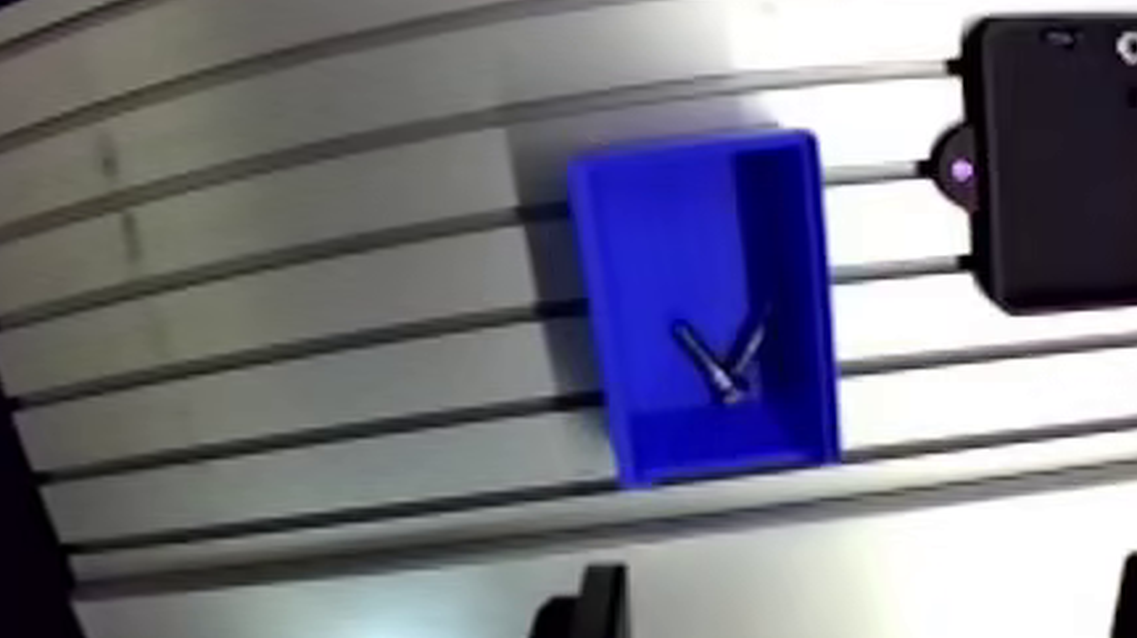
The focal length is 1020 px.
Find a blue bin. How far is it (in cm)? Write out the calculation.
Position in the image: (703, 243)
Edge pixels: (591, 322), (827, 291)
Span in the image = sqrt((827 - 591)**2 + (322 - 291)**2) = 238 px
Real span ~ 10.1 cm
Depth = focal length * real span / span in the image = 1020 * 10.1 / 238 = 43.3 cm
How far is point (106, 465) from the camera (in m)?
0.53
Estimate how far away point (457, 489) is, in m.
0.54
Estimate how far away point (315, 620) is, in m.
0.56
